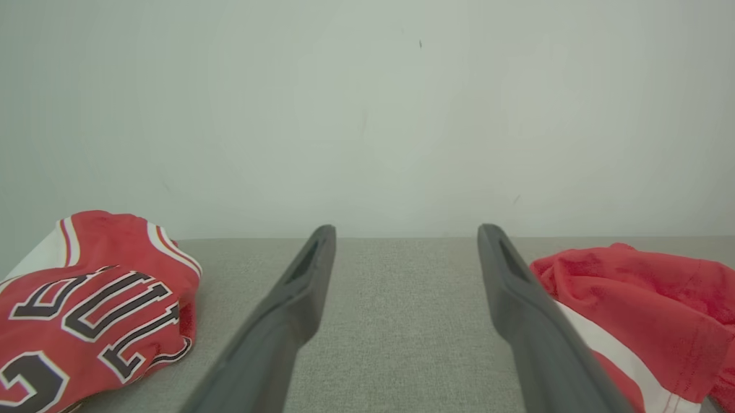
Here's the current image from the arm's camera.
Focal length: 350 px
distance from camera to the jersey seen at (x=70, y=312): 22.1 cm.
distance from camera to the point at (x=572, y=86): 53.5 cm.
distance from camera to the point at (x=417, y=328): 28.7 cm.
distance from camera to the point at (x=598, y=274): 26.5 cm.
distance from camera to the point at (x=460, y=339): 27.5 cm.
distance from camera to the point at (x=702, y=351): 19.4 cm.
